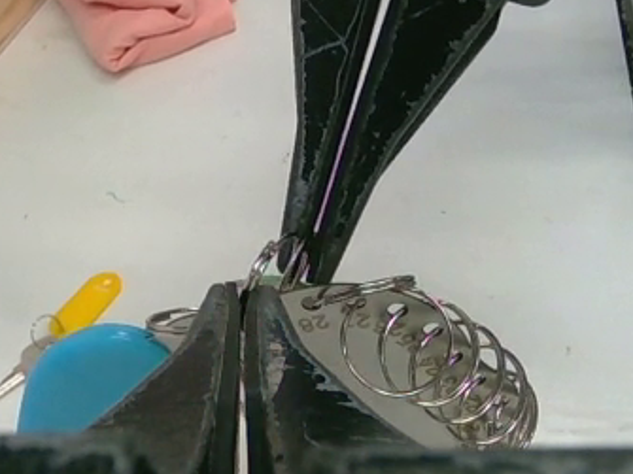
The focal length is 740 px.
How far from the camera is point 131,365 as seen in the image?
156mm

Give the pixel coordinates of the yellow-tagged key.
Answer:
(65, 320)

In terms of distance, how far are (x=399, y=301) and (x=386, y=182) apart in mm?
289

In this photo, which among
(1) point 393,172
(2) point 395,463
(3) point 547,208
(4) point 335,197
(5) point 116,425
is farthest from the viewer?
(1) point 393,172

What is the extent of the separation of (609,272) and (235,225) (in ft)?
0.646

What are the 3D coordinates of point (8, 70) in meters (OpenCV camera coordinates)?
(-0.253, -0.136, 0.581)

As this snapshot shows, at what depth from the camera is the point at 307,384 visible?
0.094m

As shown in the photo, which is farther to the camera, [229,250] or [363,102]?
[229,250]

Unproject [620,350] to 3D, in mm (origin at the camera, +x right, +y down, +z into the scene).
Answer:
(134, 50, 340)

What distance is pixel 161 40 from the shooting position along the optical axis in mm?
552

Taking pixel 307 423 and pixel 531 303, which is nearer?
pixel 307 423

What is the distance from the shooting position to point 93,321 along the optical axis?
37.9cm

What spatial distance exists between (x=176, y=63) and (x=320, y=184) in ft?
1.461

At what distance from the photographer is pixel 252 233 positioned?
41.7 centimetres

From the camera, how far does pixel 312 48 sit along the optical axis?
0.129 meters

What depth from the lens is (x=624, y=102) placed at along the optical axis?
1.528 ft

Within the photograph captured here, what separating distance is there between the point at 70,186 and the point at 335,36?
0.374 m

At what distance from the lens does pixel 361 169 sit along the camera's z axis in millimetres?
142
